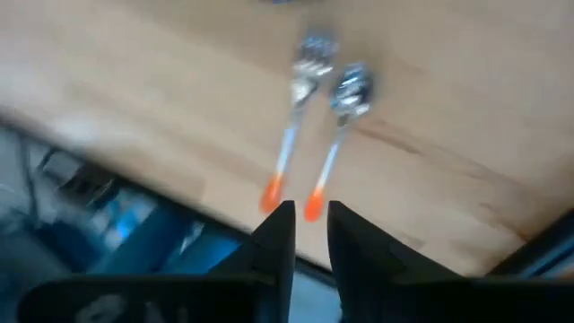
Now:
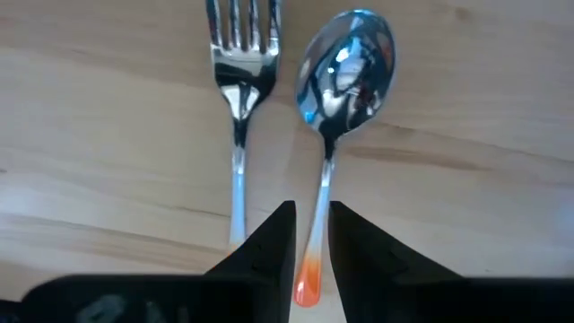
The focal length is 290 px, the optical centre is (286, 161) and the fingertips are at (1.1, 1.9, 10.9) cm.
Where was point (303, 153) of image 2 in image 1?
[327, 125]
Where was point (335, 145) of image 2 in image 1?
[344, 124]
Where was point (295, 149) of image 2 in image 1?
[324, 122]
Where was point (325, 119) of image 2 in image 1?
[341, 107]
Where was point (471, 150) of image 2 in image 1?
[416, 141]
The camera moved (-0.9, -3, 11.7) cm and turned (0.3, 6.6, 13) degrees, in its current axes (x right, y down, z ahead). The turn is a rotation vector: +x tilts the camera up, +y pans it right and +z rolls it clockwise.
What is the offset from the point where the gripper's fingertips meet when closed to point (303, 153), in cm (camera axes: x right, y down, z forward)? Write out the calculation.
In image 1: (327, 125)
Lens distortion: small
Without the rotation = (327, 125) rotated by (-0.3, -6.6, -13) degrees = (285, 122)
Disparity in y = 122 - 153 = -31 px
Pixels from centre = 122 - 161 = -39 px
Depth = (focal length · move down - pixels from centre · move ahead) / disparity = (290 · (-3) - (-39) · 11.7) / (-31) = (-870 - (-456.3)) / (-31) = -413.7 / (-31) = 13.3 cm
Right of the camera = (x - centre x) · depth / focal length = (303 - 286) · 13.3 / 290 = 0.8 cm
Down from the camera = (y - centre y) · depth / focal length = (153 - 161) · 13.3 / 290 = -0.4 cm
From the fingertips = (right, down, depth) - fingertips = (0.8, -0.4, 13.3) - (1.1, 1.9, 10.9) = (-0.3, -2.3, 2.4) cm
Would the fingertips close on that exact spot? no
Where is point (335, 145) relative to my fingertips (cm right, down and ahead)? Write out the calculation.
In image 1: (344, 124)
Lens distortion: small
Without the rotation = (344, 124) rotated by (-0.3, -6.6, -13) degrees = (301, 118)
Disparity in x = 301 - 335 = -34 px
Pixels from centre = 301 - 286 = 15 px
Depth = (focal length · move right - pixels from centre · move ahead) / disparity = (290 · (-0.9) - 15 · 11.7) / (-34) = (-261 - 175.5) / (-34) = -436.5 / (-34) = 12.8 cm
Right of the camera = (x - centre x) · depth / focal length = (335 - 286) · 12.8 / 290 = 2.2 cm
Down from the camera = (y - centre y) · depth / focal length = (145 - 161) · 12.8 / 290 = -0.7 cm
From the fingertips = (right, down, depth) - fingertips = (2.2, -0.7, 12.8) - (1.1, 1.9, 10.9) = (1.1, -2.6, 1.9) cm
Would the fingertips close on that exact spot? no
